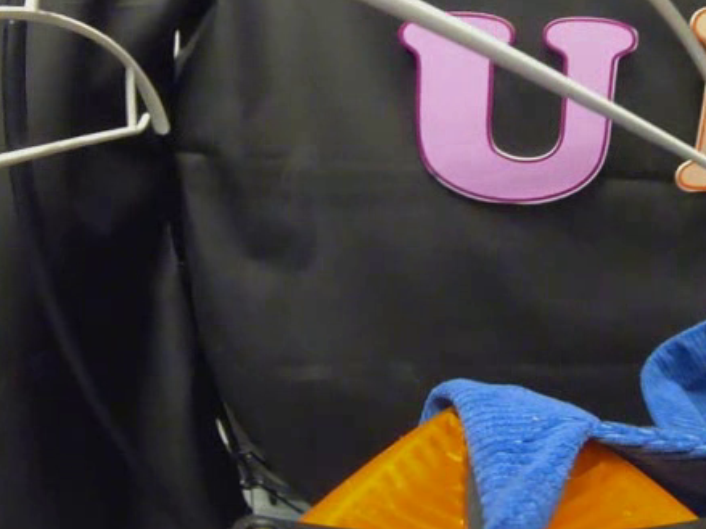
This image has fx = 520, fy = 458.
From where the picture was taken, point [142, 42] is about 53.4 cm away.
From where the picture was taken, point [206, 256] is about 77.0 cm away.
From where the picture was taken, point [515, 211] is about 64.0 cm away.
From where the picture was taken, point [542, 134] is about 59.8 cm away.
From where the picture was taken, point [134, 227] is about 64.8 cm away.
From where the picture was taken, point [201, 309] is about 81.1 cm away.
